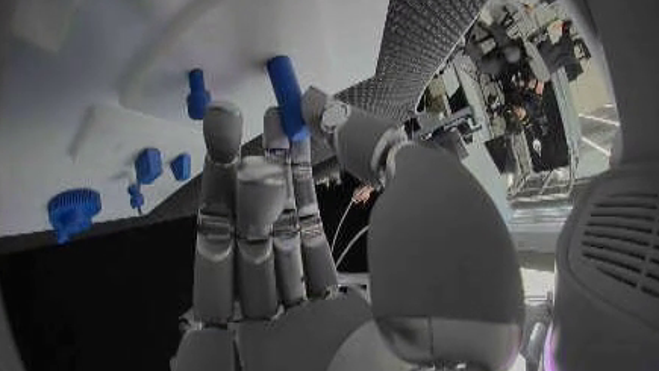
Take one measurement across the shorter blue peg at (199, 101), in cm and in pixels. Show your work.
True size ≈ 2.3 cm
Opposite edges: (199, 68), (199, 120)
Size in pixels = 120 - 68 = 52 px
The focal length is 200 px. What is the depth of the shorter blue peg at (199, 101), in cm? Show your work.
Depth = focal length * true size / size in pixels = 200 * 2.3 / 52 = 8.8 cm
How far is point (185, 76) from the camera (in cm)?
8.4
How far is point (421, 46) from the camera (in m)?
0.200
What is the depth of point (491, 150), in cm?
254.3
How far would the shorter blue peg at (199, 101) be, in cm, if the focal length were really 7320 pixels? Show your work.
Depth = focal length * true size / size in pixels = 7320 * 2.3 / 52 = 323.8 cm
